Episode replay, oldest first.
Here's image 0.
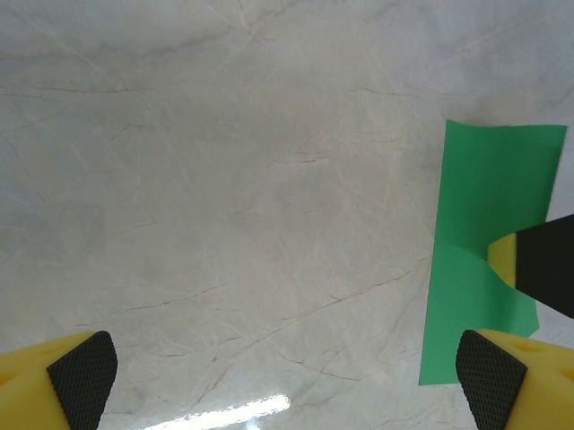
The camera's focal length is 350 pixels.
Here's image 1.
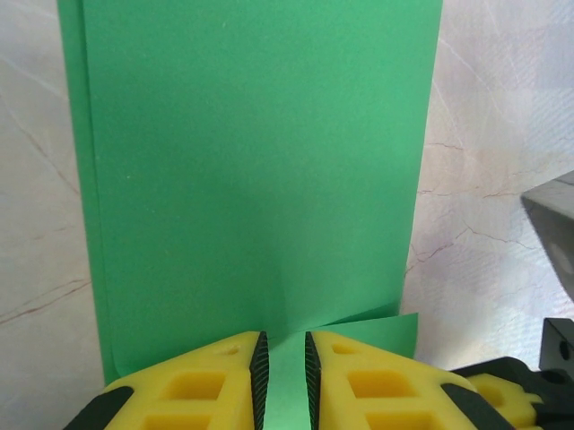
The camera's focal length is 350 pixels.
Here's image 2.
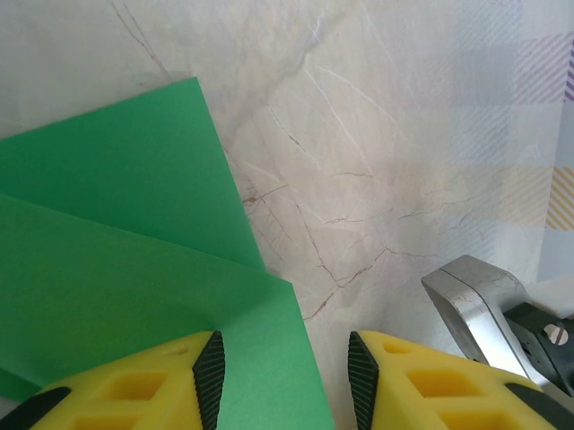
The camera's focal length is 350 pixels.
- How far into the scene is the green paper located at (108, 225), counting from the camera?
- That's 2.8 inches.
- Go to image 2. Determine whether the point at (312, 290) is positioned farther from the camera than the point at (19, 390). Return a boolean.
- true
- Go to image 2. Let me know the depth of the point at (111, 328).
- Looks like 2.9 inches.
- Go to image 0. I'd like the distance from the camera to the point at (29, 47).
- Looks like 5.0 inches.
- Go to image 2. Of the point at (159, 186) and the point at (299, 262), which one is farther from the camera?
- Probably the point at (299, 262).
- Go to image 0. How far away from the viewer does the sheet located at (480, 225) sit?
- The sheet located at (480, 225) sits about 10.9 inches away.
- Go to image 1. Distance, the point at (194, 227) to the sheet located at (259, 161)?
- Around 0.8 inches, point to point.
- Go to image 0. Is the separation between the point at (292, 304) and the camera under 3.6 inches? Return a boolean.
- false
